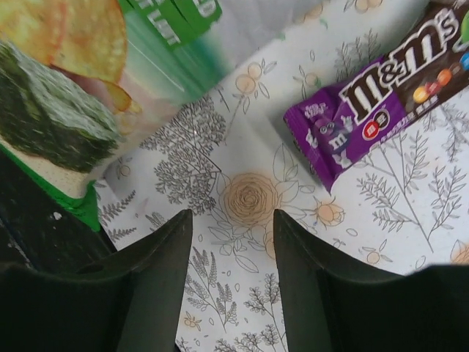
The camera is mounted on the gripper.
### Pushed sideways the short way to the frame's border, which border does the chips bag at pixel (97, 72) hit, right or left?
left

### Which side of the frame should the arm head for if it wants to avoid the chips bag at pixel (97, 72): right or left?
right

